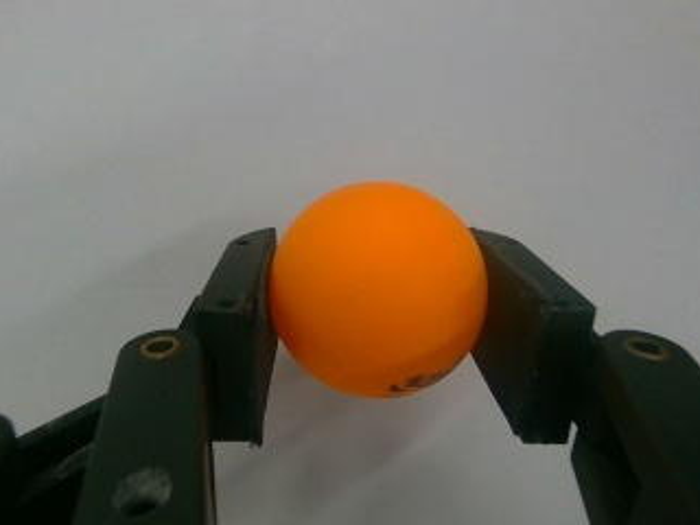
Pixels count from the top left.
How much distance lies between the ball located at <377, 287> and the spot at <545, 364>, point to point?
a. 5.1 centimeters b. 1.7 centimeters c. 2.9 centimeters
c

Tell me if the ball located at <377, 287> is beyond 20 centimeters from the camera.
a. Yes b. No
b

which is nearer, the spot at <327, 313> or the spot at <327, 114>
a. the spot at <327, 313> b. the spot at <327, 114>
a

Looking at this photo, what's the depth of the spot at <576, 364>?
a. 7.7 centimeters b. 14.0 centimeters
a

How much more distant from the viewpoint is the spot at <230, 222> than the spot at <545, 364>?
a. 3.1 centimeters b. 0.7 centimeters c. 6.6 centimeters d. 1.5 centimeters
c

